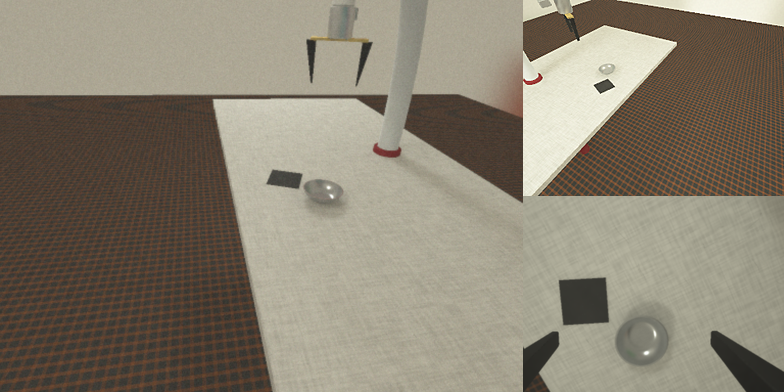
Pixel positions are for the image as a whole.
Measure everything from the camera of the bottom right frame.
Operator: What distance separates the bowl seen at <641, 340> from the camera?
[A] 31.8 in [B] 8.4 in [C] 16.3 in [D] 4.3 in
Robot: [C]
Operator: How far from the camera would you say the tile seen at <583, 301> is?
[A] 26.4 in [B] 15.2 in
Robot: [B]
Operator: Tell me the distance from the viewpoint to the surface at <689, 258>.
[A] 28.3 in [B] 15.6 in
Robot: [B]
